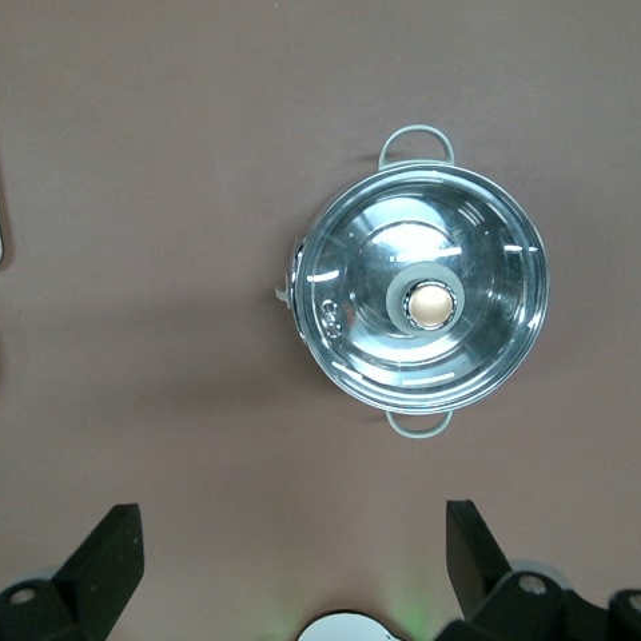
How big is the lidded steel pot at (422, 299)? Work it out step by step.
Real size ≈ 24.6 cm
Edge pixels: (334, 382), (506, 194)
Size in pixels = √((506 − 334)² + (382 − 194)²) = 255 px
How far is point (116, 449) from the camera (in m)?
0.671
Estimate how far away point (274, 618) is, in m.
0.720
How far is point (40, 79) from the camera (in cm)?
57.9
